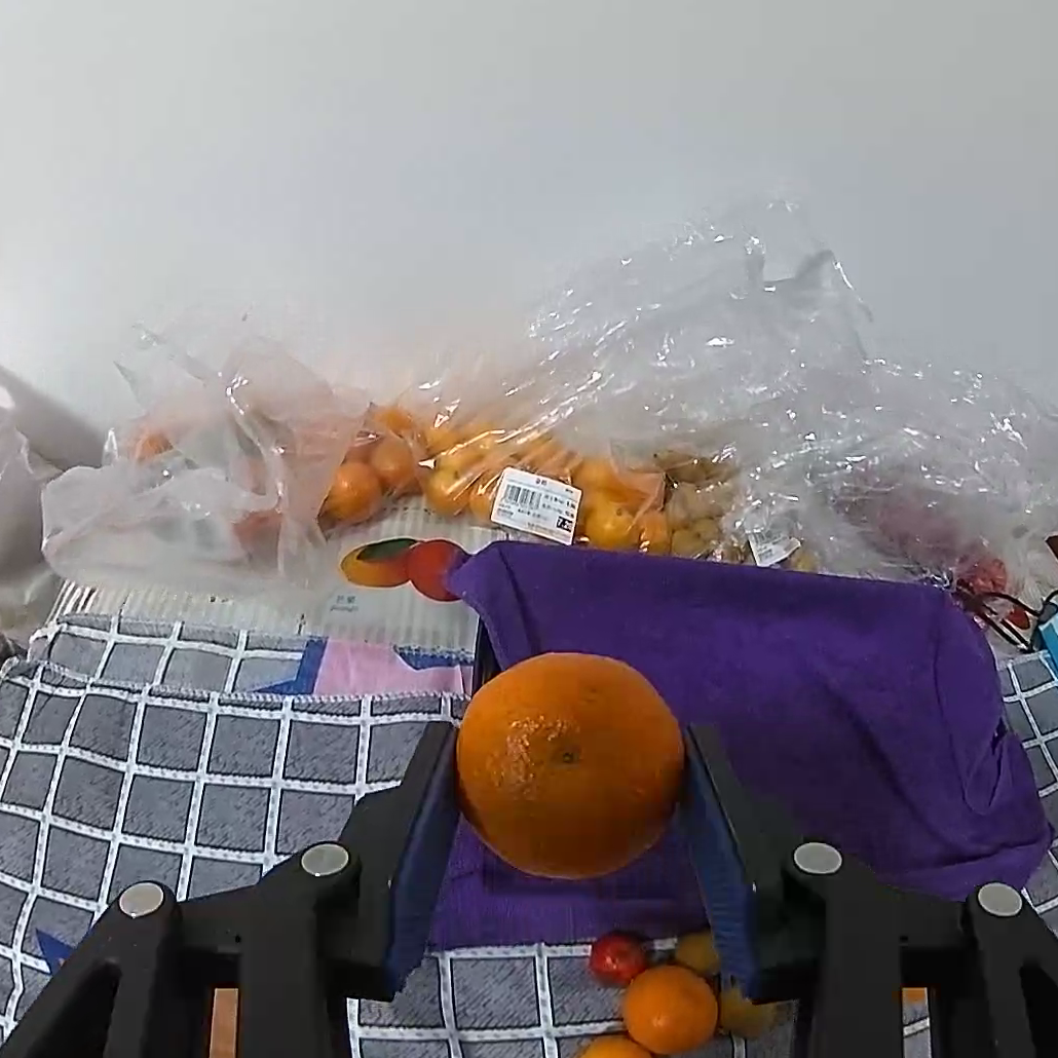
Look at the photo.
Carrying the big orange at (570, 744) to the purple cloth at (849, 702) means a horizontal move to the right in the frame.
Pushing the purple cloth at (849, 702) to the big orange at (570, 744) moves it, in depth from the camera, closer
